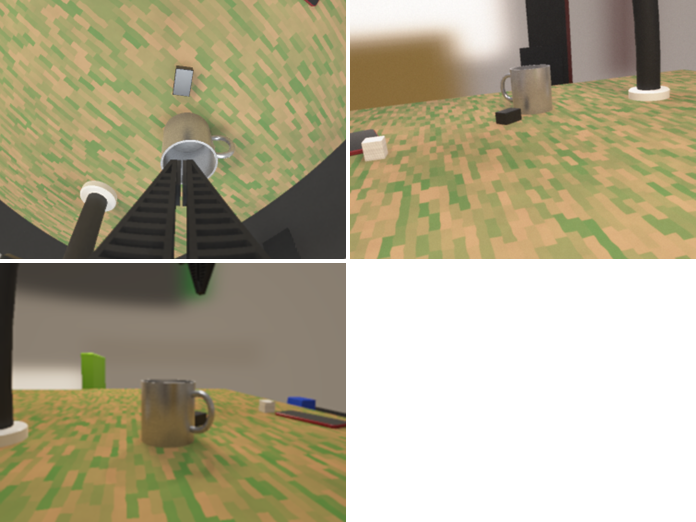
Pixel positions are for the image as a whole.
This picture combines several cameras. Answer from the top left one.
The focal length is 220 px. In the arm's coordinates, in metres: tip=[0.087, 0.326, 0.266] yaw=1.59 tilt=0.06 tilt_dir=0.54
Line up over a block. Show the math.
Block: at (183, 80)
Spot straight below the gripper: (178, 70)
Error right in the image: about 0.008 m
Error up in the image: about -0.016 m
Image right, in the arm's axes = (cos(yaw), sin(yaw)) = (cos(1.59), sin(1.59)) = (-0.019, 1.000)
Image up, in the arm's axes = (-sin(yaw), cos(yaw)) = (-1.000, -0.019)
Move = error right * image right + error up * image up = 0.008 * (-0.019, 1.000) + (-0.016) * (-1.000, -0.019) = (0.016, 0.008) m
New position = tip + move = (0.087, 0.326) + (0.016, 0.008) = (0.103, 0.334) m
Distance to move = sqrt(0.016^2 + 0.008^2) = 0.018 m
Lined up before the move (within 0.02 m)? 0.018 < 0.02, so yes
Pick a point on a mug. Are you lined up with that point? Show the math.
Mug: at (192, 132)
Spot straight below the gripper: (178, 70)
Error right in the image: about 0.021 m
Error up in the image: about -0.083 m
Image right, in the arm's axes = (cos(yaw), sin(yaw)) = (cos(1.59), sin(1.59)) = (-0.019, 1.000)
Image up, in the arm's axes = (-sin(yaw), cos(yaw)) = (-1.000, -0.019)
Move = error right * image right + error up * image up = 0.021 * (-0.019, 1.000) + (-0.083) * (-1.000, -0.019) = (0.083, 0.023) m
New position = tip + move = (0.087, 0.326) + (0.083, 0.023) = (0.170, 0.349) m
Distance to move = sqrt(0.083^2 + 0.023^2) = 0.086 m
Lined up (within 0.02 m)? 0.086 >= 0.02, so no
